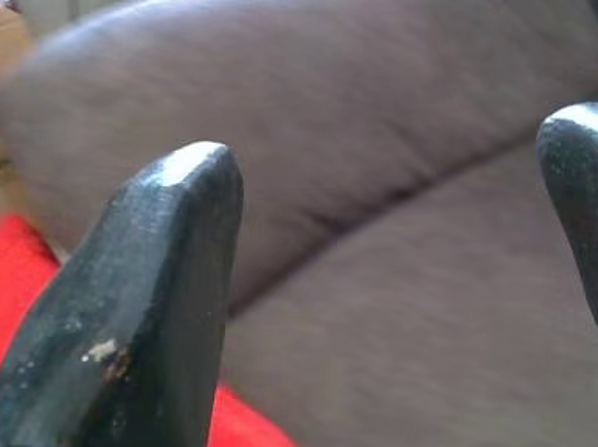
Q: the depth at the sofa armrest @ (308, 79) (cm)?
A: 47.0
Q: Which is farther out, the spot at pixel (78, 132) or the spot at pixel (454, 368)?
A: spot at pixel (78, 132)
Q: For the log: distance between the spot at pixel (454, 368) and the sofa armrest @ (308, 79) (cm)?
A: 23.8
